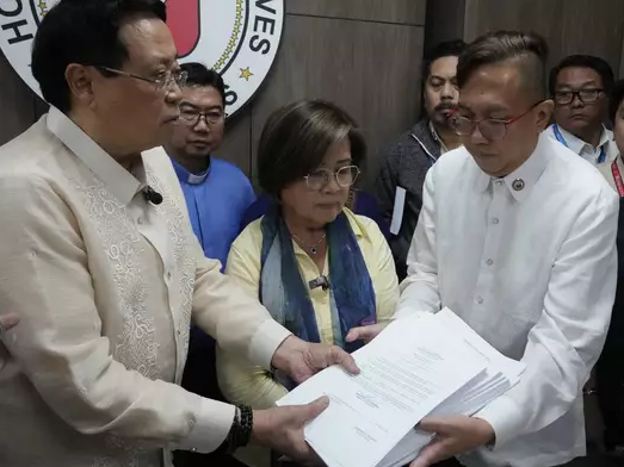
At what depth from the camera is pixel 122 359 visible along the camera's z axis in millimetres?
1242

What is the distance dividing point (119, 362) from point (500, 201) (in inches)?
37.6

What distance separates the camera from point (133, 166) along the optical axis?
1.36m

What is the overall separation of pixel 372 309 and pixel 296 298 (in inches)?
8.8

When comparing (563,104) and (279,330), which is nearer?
(279,330)

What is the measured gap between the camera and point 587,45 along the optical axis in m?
3.37

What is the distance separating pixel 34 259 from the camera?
1.10 metres

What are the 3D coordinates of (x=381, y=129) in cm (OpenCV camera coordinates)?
(33, -50, 306)

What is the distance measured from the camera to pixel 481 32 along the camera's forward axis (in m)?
3.09

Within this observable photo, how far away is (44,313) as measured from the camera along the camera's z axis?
43.6 inches

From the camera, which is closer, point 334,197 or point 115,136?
point 115,136

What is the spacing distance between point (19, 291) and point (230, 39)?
5.59 ft

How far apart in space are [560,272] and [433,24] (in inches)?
84.7

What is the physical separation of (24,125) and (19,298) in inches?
57.6

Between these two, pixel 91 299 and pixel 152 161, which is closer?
pixel 91 299

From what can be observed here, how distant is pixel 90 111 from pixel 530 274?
40.5 inches

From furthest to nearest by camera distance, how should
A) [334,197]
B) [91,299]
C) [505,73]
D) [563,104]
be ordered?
[563,104] → [334,197] → [505,73] → [91,299]

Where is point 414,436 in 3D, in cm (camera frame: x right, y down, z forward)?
(20, 40, 124)

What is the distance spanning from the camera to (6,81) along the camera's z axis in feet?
7.54

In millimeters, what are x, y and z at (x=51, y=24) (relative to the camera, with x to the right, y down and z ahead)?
(-489, -394, 1203)

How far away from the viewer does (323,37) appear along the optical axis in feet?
9.19

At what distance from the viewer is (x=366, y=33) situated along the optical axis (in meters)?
2.90

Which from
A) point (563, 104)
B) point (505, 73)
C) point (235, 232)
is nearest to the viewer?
point (505, 73)
